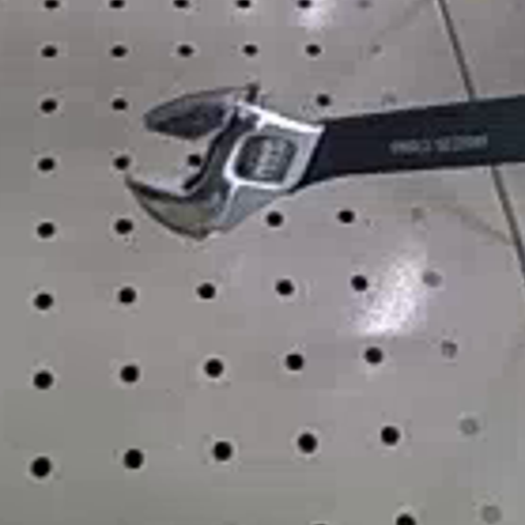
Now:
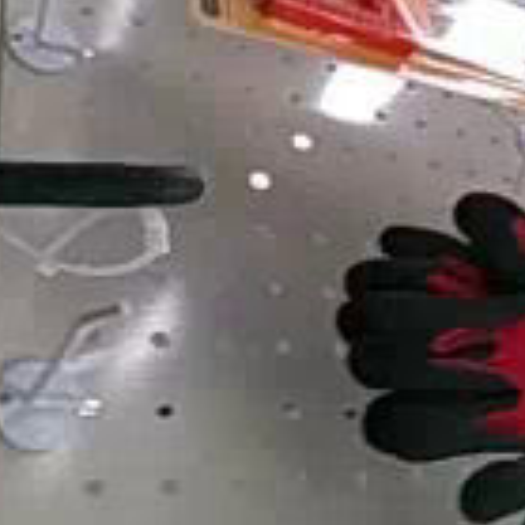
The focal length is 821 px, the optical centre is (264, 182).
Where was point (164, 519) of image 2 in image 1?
out of view
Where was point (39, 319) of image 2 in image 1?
out of view
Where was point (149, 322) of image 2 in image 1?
out of view
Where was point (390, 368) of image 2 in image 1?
out of view
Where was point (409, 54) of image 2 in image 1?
out of view
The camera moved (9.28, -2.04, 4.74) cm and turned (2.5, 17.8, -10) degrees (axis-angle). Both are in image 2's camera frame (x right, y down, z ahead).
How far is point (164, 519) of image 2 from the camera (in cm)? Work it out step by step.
In image 1: out of view, so can't triangulate
Depth ≈ 29.6 cm
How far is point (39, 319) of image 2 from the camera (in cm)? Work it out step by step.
In image 1: out of view, so can't triangulate
Depth ≈ 31.5 cm
